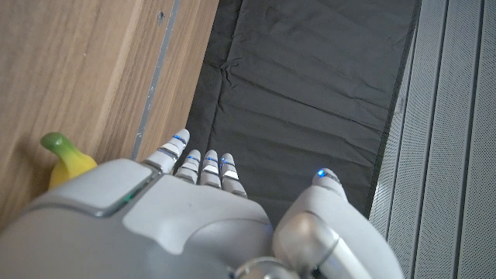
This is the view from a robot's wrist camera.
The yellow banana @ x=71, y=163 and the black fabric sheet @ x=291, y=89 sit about 69 centimeters from each other.
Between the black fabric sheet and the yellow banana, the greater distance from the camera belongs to the black fabric sheet.
